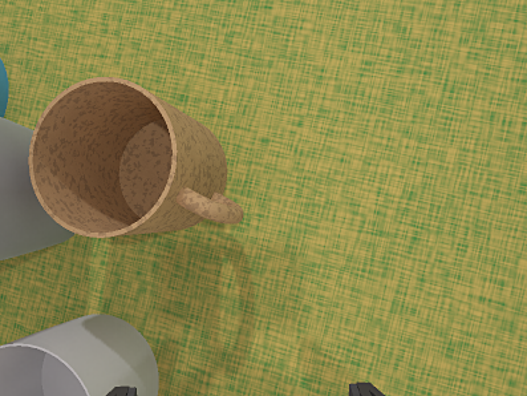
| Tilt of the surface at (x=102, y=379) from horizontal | 90 degrees |
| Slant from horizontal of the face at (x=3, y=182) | 87 degrees |
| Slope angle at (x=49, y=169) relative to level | 90 degrees |
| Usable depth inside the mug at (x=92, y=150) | 96 mm |
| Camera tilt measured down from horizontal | 80 degrees |
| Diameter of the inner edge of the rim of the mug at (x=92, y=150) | 77 mm |
